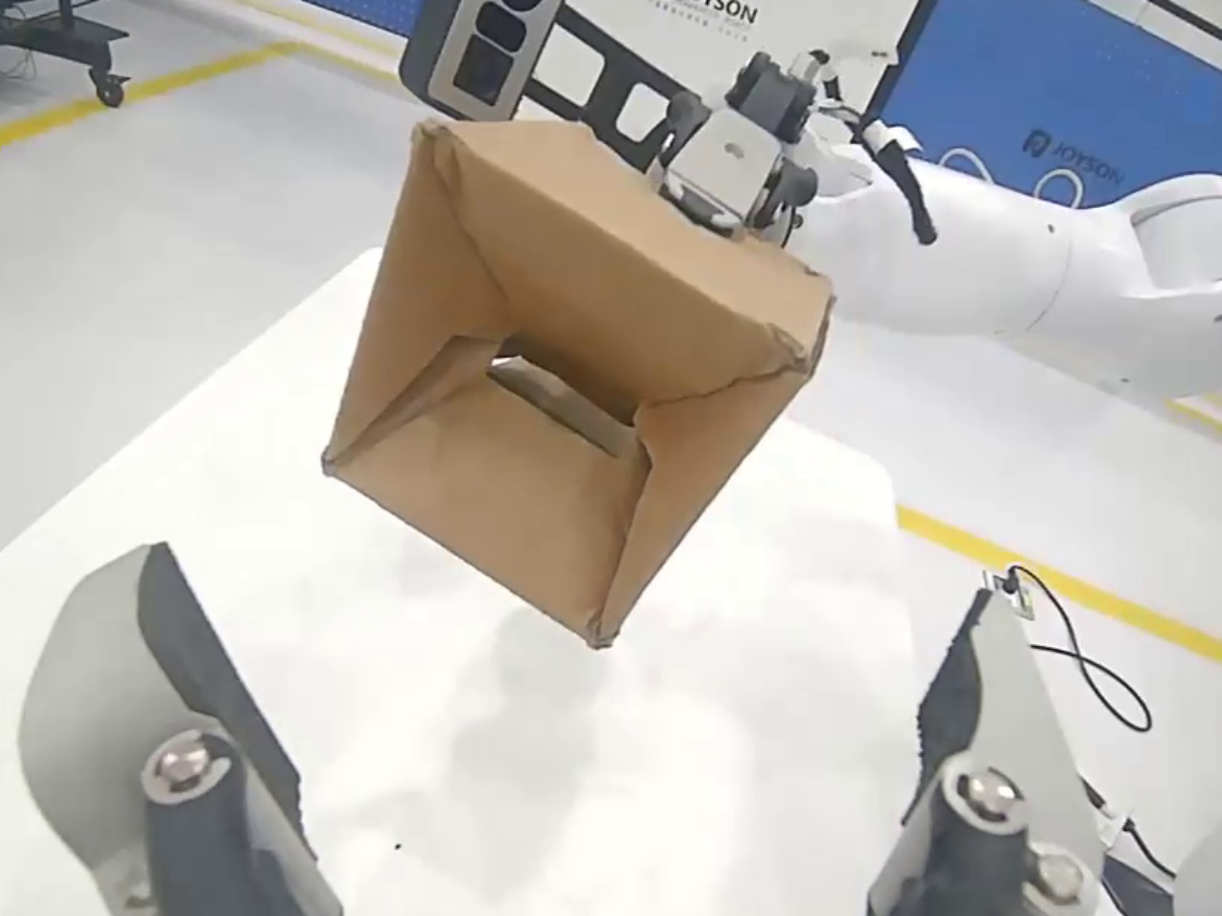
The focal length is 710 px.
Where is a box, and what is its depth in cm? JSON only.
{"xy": [573, 361], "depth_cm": 15.2}
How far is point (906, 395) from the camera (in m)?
2.23
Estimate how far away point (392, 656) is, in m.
0.42
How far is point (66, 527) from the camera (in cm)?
40.7
